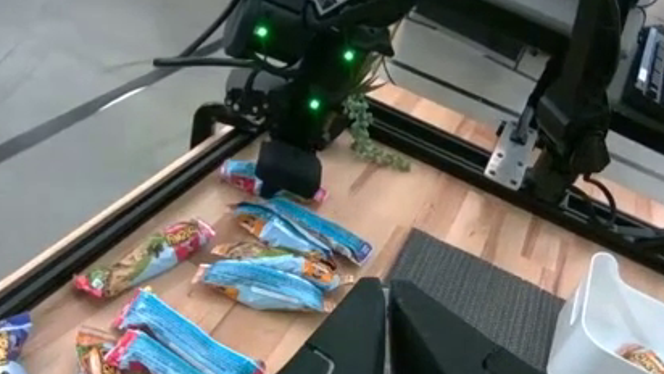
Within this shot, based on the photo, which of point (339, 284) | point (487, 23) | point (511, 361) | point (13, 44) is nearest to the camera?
point (511, 361)

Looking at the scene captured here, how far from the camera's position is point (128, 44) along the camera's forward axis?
8.160ft

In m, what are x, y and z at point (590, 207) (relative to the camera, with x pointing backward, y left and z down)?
(-0.693, -0.347, 0.027)

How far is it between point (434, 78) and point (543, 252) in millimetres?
2434

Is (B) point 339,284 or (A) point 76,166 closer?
(B) point 339,284

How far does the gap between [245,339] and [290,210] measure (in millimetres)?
159

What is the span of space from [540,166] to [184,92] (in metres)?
1.874

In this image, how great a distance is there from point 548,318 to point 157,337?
39.4cm

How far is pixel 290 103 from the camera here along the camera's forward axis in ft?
1.713

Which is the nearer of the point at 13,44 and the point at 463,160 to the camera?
the point at 463,160

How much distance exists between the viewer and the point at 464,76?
3.031 meters

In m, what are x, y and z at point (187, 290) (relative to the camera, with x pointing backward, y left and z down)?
(-0.472, 0.131, 0.095)

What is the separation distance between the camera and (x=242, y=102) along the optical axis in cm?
51.7

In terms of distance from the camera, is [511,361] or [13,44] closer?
[511,361]

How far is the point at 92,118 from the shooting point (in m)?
2.006

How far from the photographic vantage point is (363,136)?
2.298ft

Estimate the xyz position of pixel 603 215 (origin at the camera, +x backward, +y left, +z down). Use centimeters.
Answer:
(-69.6, -36.7, 3.8)

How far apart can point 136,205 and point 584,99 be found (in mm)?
507

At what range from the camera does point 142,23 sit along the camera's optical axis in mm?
2671

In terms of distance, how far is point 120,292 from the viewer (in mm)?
447

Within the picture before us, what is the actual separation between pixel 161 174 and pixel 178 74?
1.933 metres

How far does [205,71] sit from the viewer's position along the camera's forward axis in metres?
2.445

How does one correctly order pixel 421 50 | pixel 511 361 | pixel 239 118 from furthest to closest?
pixel 421 50 → pixel 239 118 → pixel 511 361
